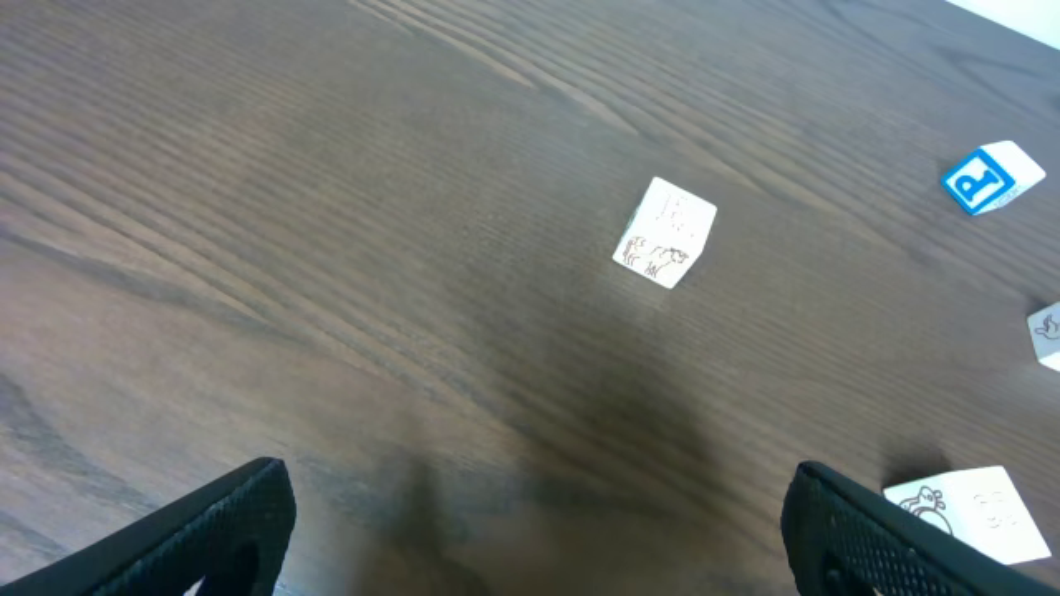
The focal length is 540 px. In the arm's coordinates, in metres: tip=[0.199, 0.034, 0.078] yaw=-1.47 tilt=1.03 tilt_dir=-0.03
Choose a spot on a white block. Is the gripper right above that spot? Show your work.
White block: at (664, 239)
Going straight down, the gripper lands at: (467, 550)
Offset right in the picture ≈ 0.068 m
Offset up in the picture ≈ 0.114 m
Picture right, in the arm's axes = (cos(yaw), sin(yaw)) = (cos(-1.47), sin(-1.47)) = (0.101, -0.995)
Picture up, in the arm's axes = (-sin(yaw), cos(yaw)) = (0.995, 0.101)
Move = offset right × picture right + offset up × picture up = 0.068 × (0.101, -0.995) + 0.114 × (0.995, 0.101) = (0.120, -0.056) m
Goal = tip + move = (0.199, 0.034) + (0.120, -0.056) = (0.319, -0.022) m
Length of the move = √(0.120² + (-0.056)²) = 0.132 m
Lined up (within 0.02 m)? 0.132 ≥ 0.02, so no
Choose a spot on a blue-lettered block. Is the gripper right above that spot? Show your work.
Blue-lettered block: at (996, 174)
Going straight down, the gripper lands at: (467, 550)
Offset right in the picture ≈ 0.280 m
Offset up in the picture ≈ 0.199 m
Picture right, in the arm's axes = (cos(yaw), sin(yaw)) = (cos(-1.47), sin(-1.47)) = (0.101, -0.995)
Picture up, in the arm's axes = (-sin(yaw), cos(yaw)) = (0.995, 0.101)
Move = offset right × picture right + offset up × picture up = 0.280 × (0.101, -0.995) + 0.199 × (0.995, 0.101) = (0.226, -0.259) m
Goal = tip + move = (0.199, 0.034) + (0.226, -0.259) = (0.425, -0.225) m
Length of the move = √(0.226² + (-0.259)²) = 0.344 m
Lined up (within 0.02 m)? 0.344 ≥ 0.02, so no
